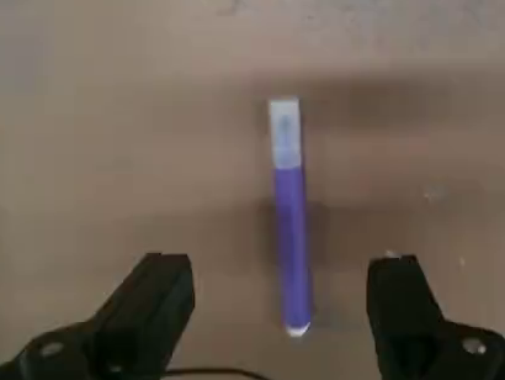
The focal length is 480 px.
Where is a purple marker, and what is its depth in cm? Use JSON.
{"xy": [283, 109], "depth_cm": 25.2}
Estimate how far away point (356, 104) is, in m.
0.253
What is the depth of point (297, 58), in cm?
25.0
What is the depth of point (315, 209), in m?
0.264
